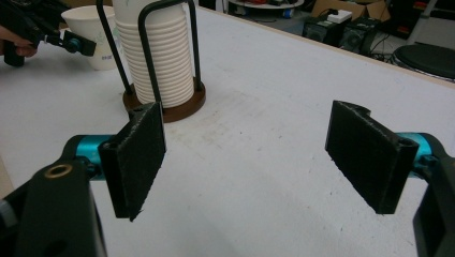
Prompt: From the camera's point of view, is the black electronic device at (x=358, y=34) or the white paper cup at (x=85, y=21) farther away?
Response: The black electronic device.

